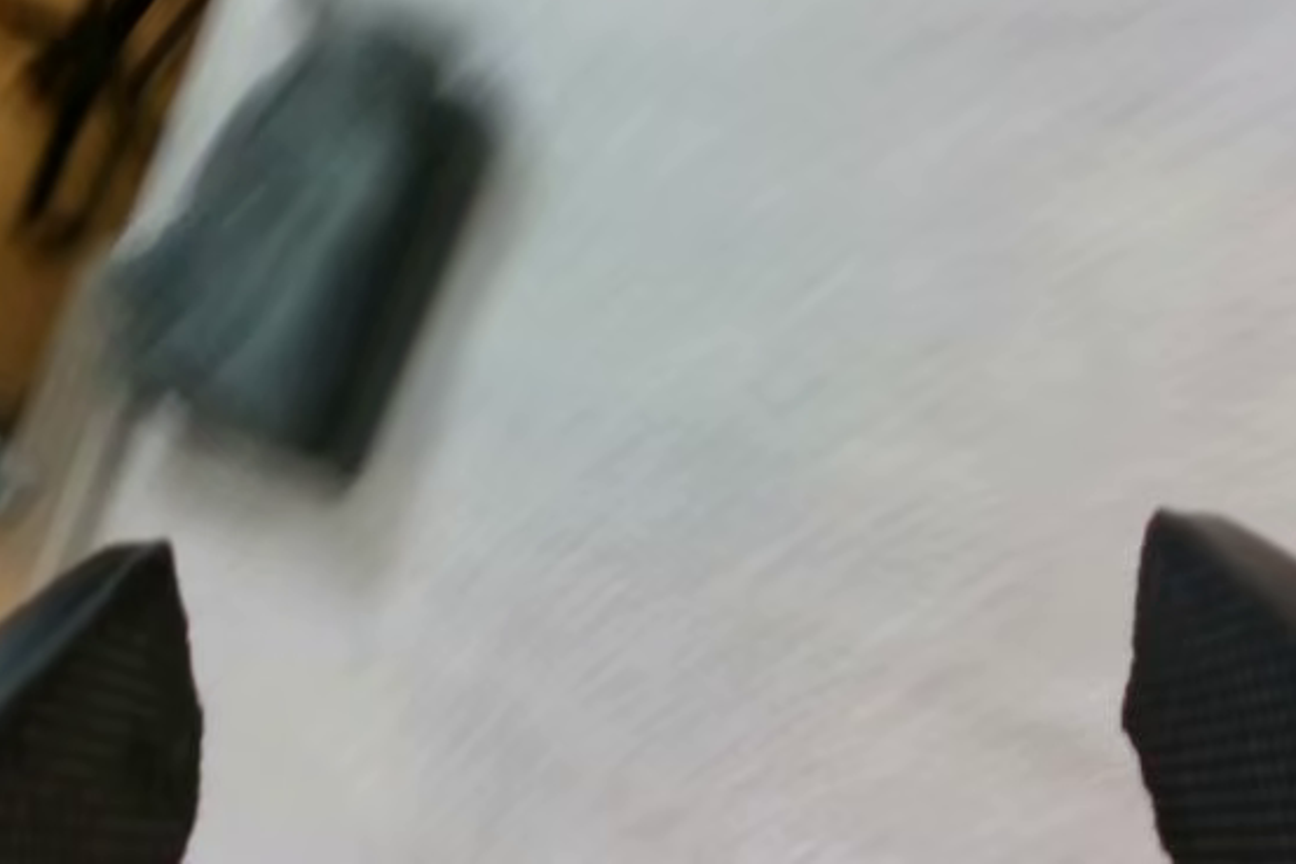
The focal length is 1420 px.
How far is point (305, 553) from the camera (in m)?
0.54
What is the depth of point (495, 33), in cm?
55.2
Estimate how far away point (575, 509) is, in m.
0.45
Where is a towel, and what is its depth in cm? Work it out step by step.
Pixel: (289, 291)
Edges: (218, 422), (391, 7)
Apparent span = sqrt((391 - 218)**2 + (422 - 7)**2) = 450 px
Physical span ~ 18.9 cm
Distance = focal length * physical span / apparent span = 1420 * 18.9 / 450 = 59.6 cm
